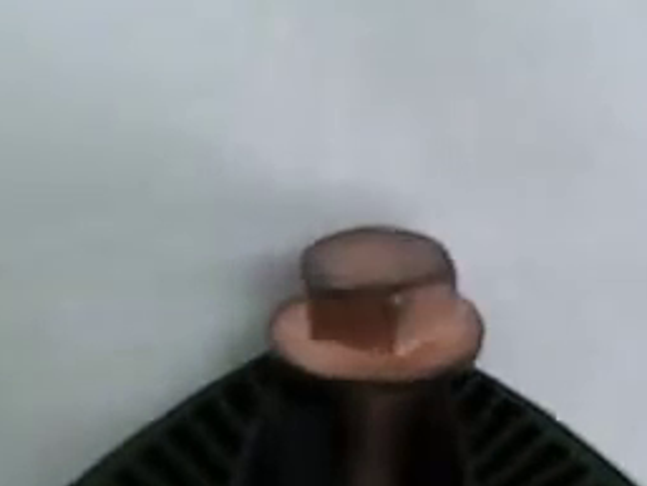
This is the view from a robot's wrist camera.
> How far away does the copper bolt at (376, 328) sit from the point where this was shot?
11.1 cm.
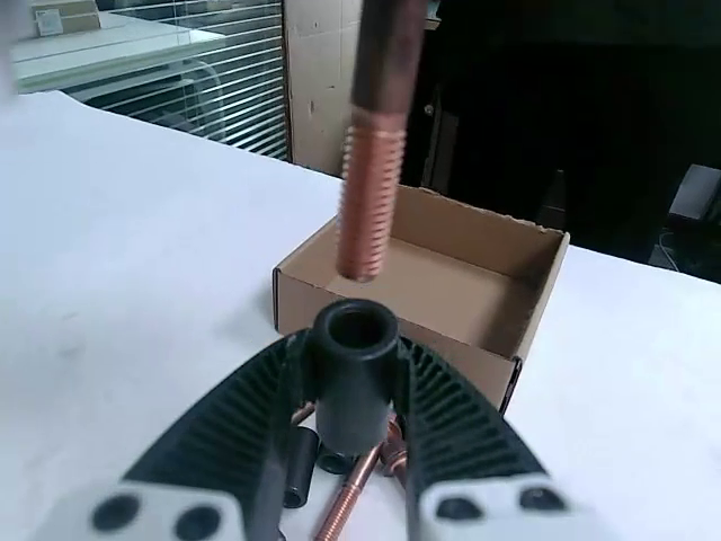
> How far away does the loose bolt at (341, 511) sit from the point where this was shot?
23.3 cm.
